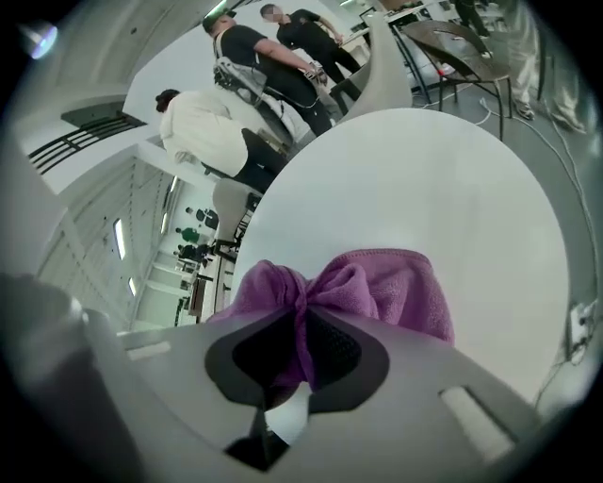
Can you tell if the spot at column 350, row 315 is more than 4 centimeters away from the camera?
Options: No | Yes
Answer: Yes
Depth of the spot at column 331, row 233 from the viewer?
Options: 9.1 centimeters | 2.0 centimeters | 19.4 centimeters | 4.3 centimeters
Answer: 19.4 centimeters
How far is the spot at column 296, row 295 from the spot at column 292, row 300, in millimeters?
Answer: 5 millimeters
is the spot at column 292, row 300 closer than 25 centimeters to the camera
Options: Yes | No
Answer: Yes
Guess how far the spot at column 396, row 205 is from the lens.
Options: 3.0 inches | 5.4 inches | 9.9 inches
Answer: 5.4 inches
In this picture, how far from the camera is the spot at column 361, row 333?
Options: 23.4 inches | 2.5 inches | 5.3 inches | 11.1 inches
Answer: 2.5 inches
